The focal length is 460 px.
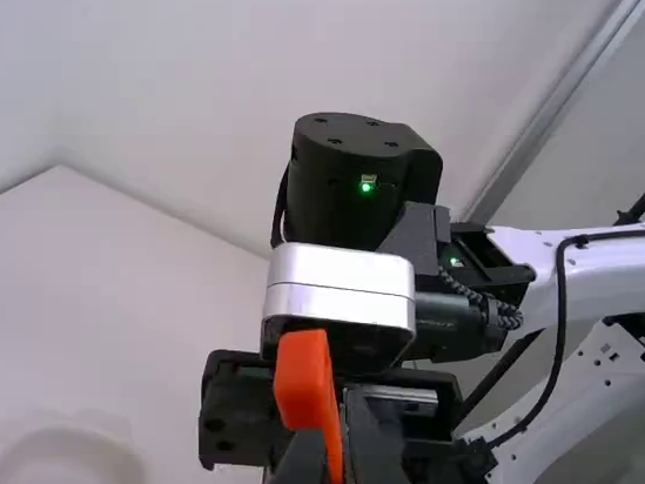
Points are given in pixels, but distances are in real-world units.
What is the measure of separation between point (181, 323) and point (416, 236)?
619 millimetres

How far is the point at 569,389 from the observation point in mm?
404

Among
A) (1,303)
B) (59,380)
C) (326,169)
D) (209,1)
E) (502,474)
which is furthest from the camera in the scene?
(209,1)

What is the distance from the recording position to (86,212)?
0.828 meters

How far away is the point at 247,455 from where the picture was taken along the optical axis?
0.577 feet

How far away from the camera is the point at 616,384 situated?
383mm

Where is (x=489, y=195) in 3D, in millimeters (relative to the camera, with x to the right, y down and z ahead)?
(317, -88, 863)

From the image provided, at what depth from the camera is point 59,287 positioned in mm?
648

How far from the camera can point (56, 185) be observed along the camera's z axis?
33.51 inches

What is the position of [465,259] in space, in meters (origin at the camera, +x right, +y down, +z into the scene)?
(0.087, 0.010, 0.277)

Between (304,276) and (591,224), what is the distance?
0.932m

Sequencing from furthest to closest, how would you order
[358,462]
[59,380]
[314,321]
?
[59,380] > [314,321] > [358,462]

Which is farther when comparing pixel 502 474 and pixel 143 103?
pixel 143 103

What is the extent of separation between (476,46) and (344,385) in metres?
0.776

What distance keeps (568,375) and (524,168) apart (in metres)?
0.518

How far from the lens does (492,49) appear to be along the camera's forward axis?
790 mm

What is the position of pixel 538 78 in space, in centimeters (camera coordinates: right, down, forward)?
(38.4, -29.1, 80.4)

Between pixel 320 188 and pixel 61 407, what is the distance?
46.3cm

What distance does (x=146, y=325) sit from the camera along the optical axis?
665 mm

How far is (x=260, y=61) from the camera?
82.2 cm

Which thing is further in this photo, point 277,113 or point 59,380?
point 277,113

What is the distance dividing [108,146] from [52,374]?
0.512 metres
